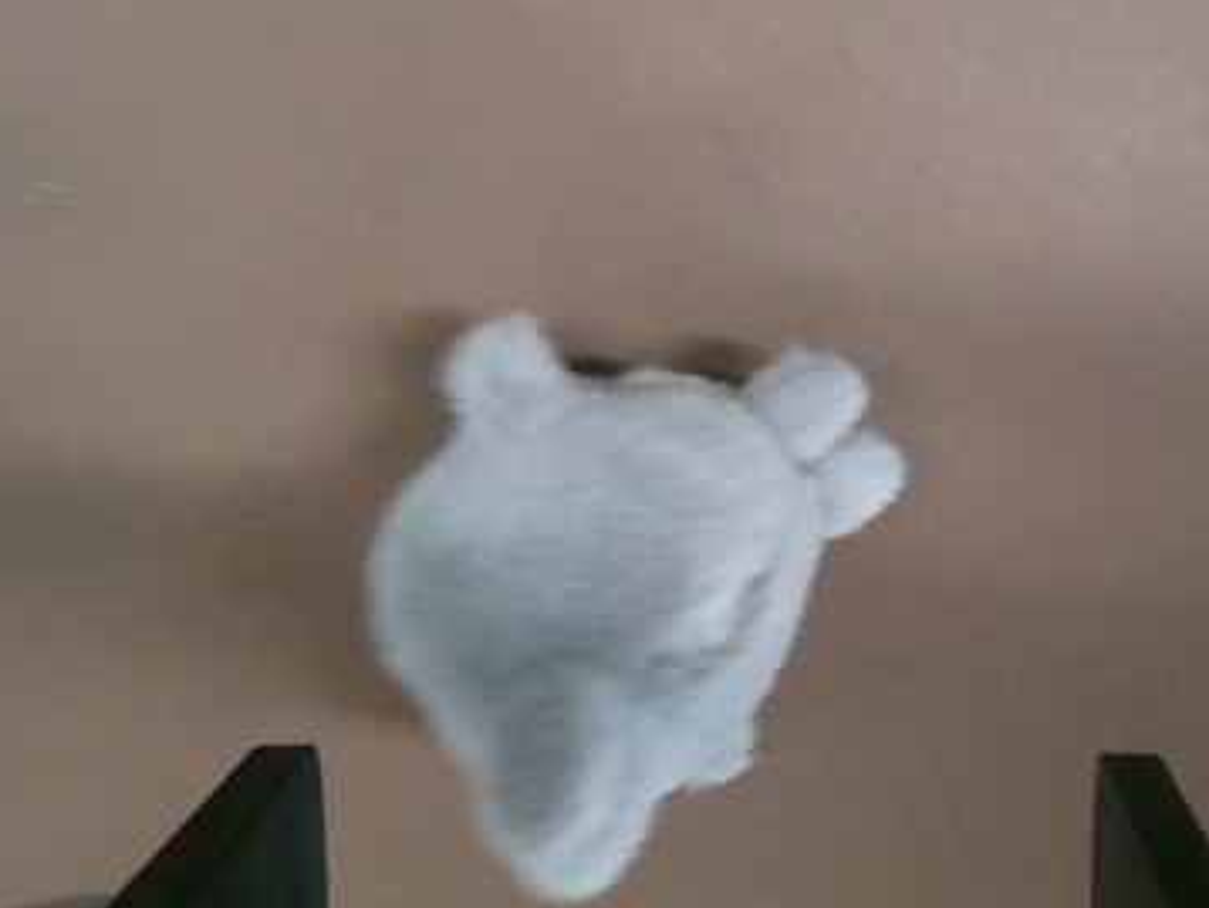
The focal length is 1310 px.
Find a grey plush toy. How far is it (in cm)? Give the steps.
Position in the image: (606, 626)
Opposite edges: (414, 476), (778, 675)
Span in pixels = √((778 - 414)² + (675 - 476)²) = 415 px
Physical span ≈ 7.9 cm
Depth = focal length · physical span / span in pixels = 1310 · 7.9 / 415 = 24.9 cm
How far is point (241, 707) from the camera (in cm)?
28.2
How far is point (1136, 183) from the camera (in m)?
0.322
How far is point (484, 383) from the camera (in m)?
0.249
